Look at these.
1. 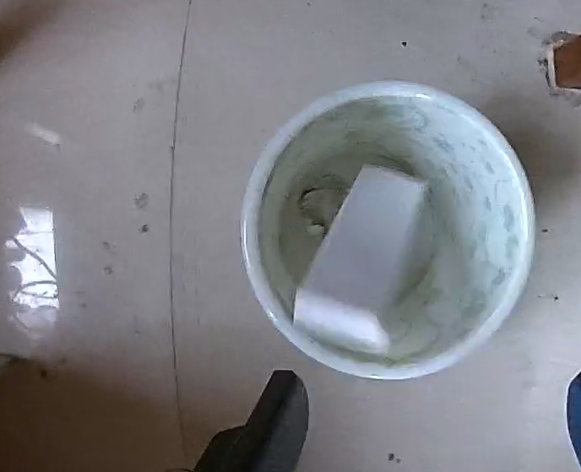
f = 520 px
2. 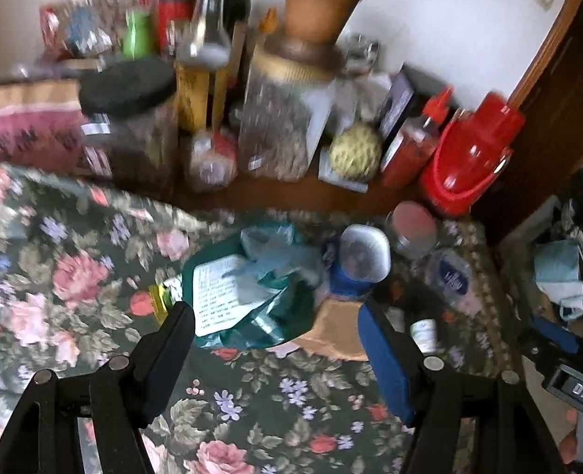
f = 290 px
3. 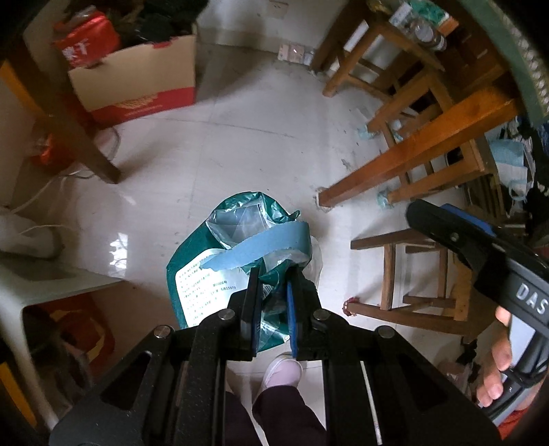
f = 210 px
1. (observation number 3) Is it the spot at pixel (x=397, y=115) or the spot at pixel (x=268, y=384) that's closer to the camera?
The spot at pixel (x=268, y=384)
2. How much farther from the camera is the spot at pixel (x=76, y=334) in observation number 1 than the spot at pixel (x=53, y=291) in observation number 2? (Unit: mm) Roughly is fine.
274 millimetres
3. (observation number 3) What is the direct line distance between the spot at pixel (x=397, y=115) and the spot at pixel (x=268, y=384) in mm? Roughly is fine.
989 millimetres
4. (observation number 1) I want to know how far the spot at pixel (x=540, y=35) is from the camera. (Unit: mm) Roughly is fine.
483 millimetres
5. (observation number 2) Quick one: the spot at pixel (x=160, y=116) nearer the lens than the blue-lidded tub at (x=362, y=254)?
Yes
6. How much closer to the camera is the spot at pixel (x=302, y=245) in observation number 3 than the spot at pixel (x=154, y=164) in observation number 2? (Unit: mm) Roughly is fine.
147 millimetres
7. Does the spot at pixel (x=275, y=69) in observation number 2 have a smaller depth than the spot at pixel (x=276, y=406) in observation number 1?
No
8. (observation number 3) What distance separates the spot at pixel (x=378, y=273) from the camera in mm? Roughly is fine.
691 millimetres
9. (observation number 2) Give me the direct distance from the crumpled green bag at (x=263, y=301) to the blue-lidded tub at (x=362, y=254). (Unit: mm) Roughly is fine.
117 millimetres
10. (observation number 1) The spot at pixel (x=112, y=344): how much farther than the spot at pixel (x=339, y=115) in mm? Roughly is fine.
155 millimetres
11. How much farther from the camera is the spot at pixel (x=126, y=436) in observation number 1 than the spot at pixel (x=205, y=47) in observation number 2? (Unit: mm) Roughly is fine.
209 millimetres
